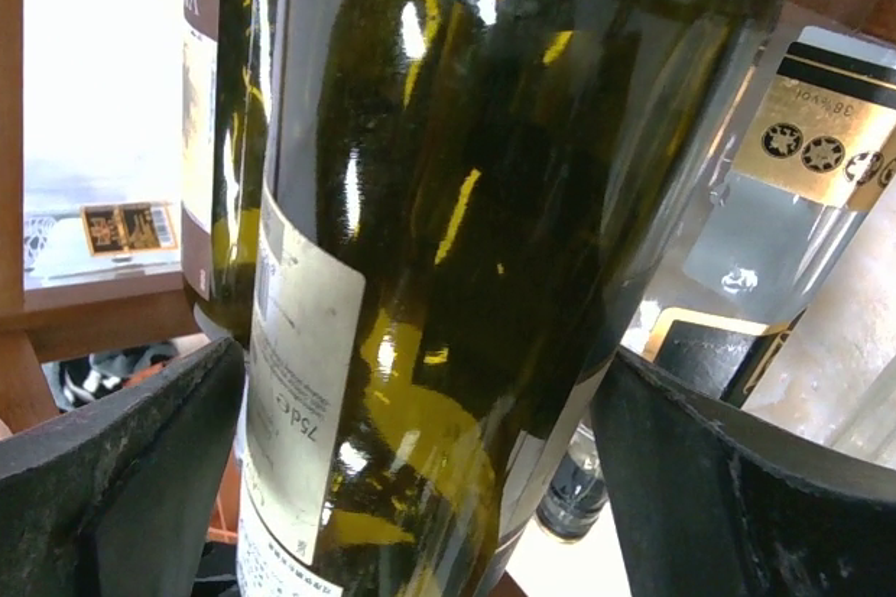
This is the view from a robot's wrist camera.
the wine bottle at pixel (844, 94) left or right of hand: right
forward reach from fingertips to the wine bottle at pixel (844, 94): 6.4 cm
